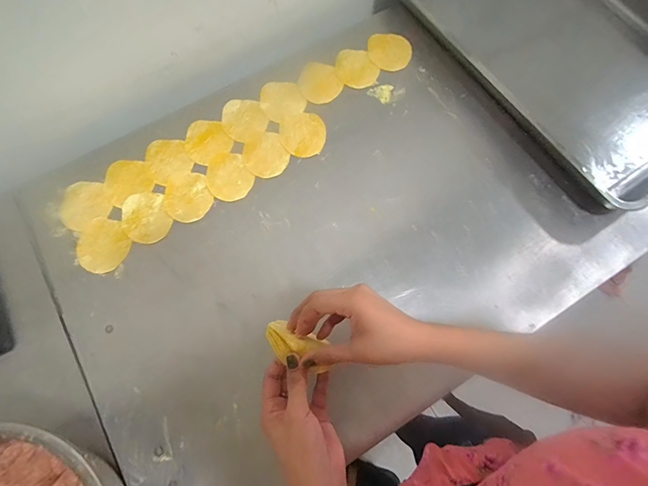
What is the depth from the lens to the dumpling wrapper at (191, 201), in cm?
58.9
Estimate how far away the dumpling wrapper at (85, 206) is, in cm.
58.0
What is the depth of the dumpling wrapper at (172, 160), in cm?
61.2
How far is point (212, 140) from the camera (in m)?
0.622
